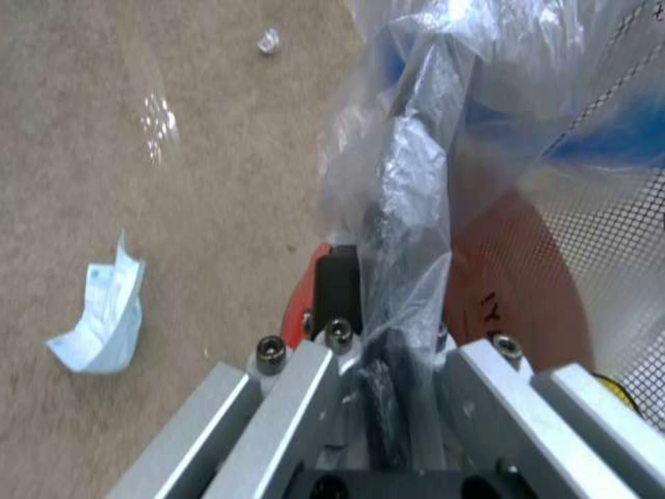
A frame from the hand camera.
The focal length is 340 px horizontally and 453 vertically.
What's the depth to point (x=191, y=202)? (Unit: centimetres) Digits only.
44.5
What's the depth to the pale paper scrap @ (x=104, y=312)? (Unit: centimetres) Digits only.
36.9
What's the depth to point (x=207, y=279)? (Unit: centimetres) Digits only.
42.4
What's the depth to point (x=609, y=165)? (Unit: centimetres) Digits only.
18.2
What's the depth to point (x=145, y=254)? (Unit: centimetres) Digits only.
41.5
What's the depth to point (x=614, y=109)? (Unit: centimetres) Digits only.
16.8
